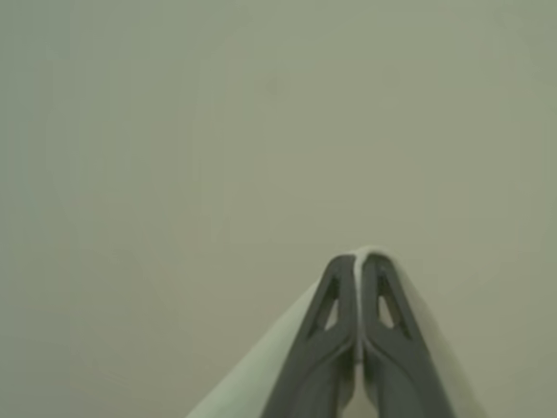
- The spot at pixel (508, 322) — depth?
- The depth of the spot at pixel (508, 322) is 12.0 in.
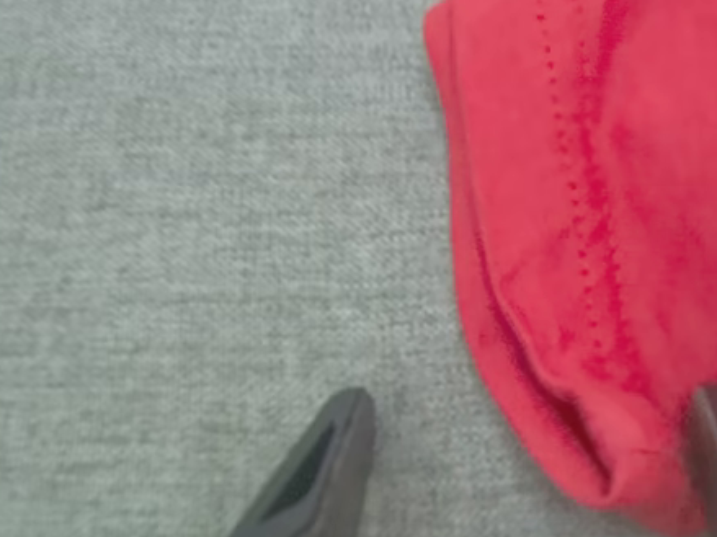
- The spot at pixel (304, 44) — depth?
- The depth of the spot at pixel (304, 44) is 5.5 in.
